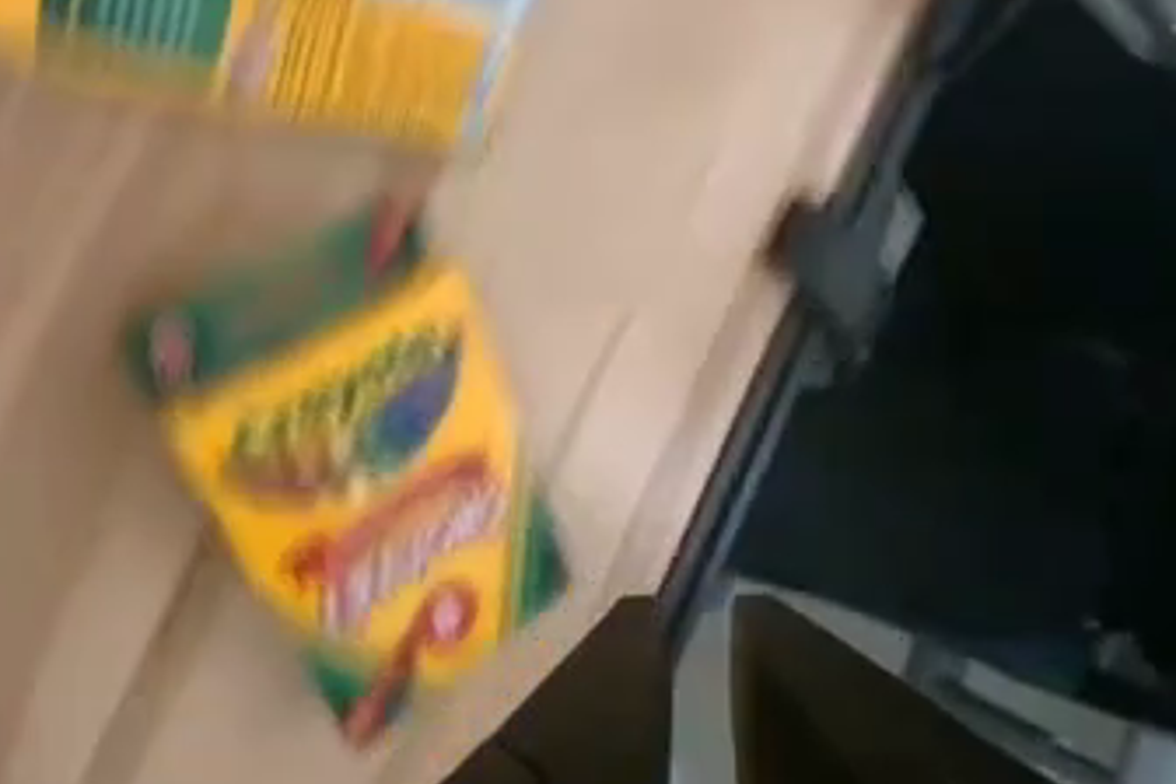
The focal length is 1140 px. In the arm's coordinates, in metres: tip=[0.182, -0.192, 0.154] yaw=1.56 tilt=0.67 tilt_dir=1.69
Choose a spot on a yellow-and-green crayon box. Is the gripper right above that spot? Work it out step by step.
Yellow-and-green crayon box: at (320, 372)
Going straight down, the gripper lands at: (168, 376)
Offset right in the picture ~ 0.028 m
Offset up in the picture ~ -0.001 m
Picture right, in the arm's axes = (cos(yaw), sin(yaw)) = (cos(1.56), sin(1.56)) = (0.011, 1.000)
Picture up, in the arm's axes = (-sin(yaw), cos(yaw)) = (-1.000, 0.011)
Move = offset right * picture right + offset up * picture up = 0.028 * (0.011, 1.000) + (-0.001) * (-1.000, 0.011) = (0.001, 0.028) m
Goal = tip + move = (0.182, -0.192) + (0.001, 0.028) = (0.183, -0.164) m
Distance to move = sqrt(0.001**2 + 0.028**2) = 0.028 m
Lined up (within 0.02 m)? 0.028 >= 0.02, so no
